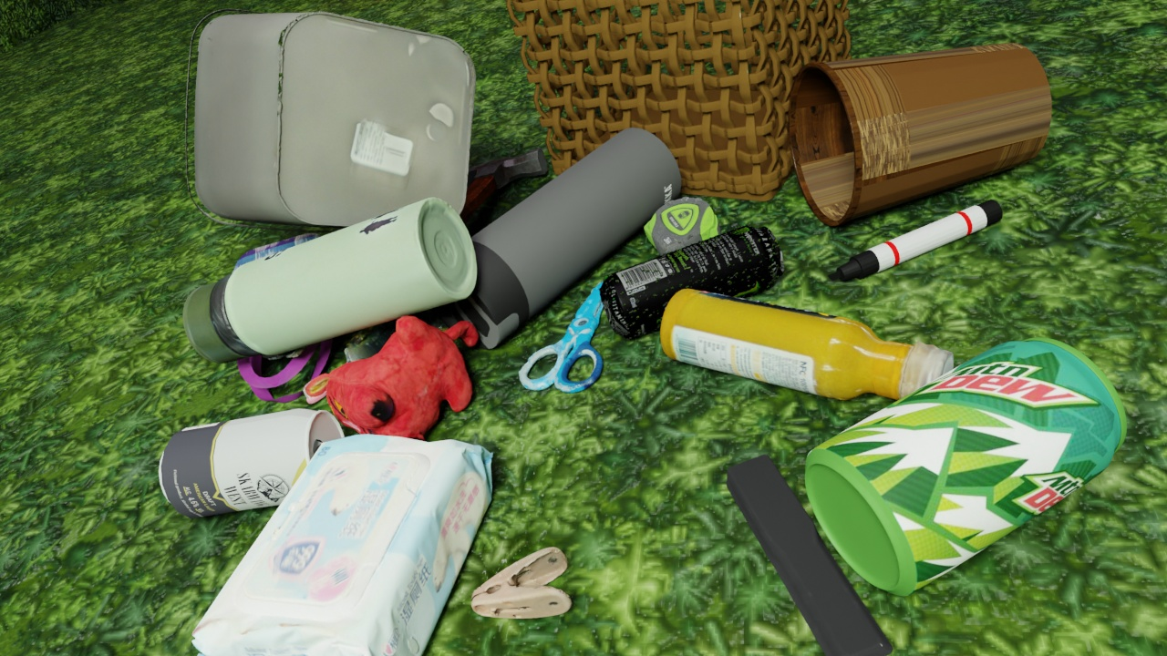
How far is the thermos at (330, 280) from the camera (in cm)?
63.4
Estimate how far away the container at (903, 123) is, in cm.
68.6
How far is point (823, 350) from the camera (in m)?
0.528
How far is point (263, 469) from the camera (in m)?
0.555
